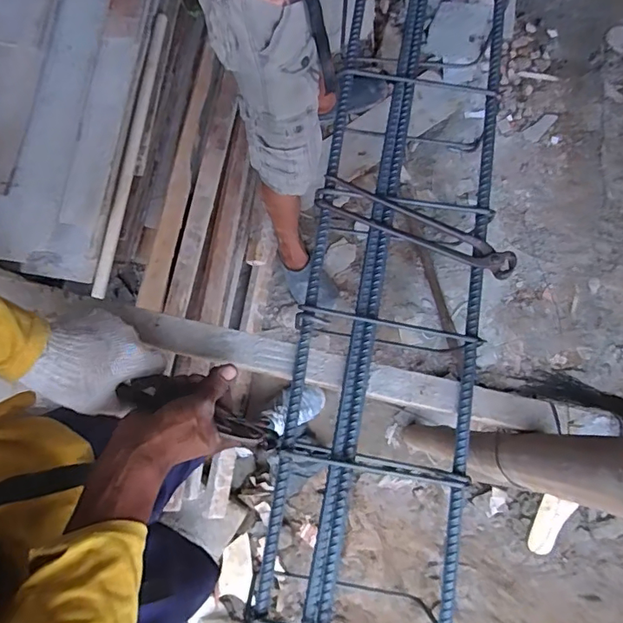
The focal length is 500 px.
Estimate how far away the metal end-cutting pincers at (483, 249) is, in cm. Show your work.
Opposite edges: (322, 188), (515, 266)
Actual size ≈ 25.0 cm
Apparent size = sqrt((515 - 322)^2 + (266 - 188)^2) = 208 px
Depth = focal length * actual size / apparent size = 500 * 25.0 / 208 = 60.1 cm
